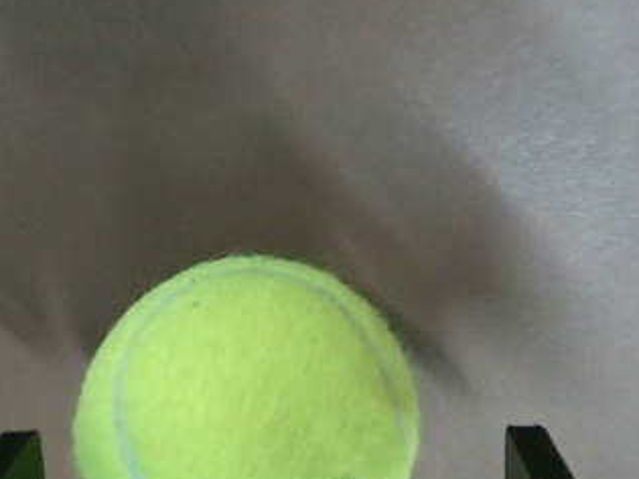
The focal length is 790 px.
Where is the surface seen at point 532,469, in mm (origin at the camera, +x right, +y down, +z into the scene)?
(36, 39, 137)

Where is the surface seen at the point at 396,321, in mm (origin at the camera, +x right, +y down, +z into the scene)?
(17, 18, 179)

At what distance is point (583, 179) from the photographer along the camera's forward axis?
16.7 centimetres

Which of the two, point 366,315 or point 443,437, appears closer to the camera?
point 366,315

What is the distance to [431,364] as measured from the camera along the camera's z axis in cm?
18.1

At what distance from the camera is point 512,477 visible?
150 mm

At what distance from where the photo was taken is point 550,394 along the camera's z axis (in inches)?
7.12

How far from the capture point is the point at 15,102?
0.561 ft

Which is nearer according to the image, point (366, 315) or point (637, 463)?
point (366, 315)

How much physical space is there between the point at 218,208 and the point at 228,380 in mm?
57

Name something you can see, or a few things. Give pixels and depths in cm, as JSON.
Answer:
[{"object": "ball", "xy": [246, 435], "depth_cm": 12.4}]

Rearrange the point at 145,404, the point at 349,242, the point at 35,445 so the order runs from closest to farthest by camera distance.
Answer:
the point at 145,404, the point at 35,445, the point at 349,242

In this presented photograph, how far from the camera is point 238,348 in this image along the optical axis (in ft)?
0.42

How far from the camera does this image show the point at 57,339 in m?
0.19

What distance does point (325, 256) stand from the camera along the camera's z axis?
175mm

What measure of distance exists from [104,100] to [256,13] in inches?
1.51

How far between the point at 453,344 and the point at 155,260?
70mm

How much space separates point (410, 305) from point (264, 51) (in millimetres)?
64
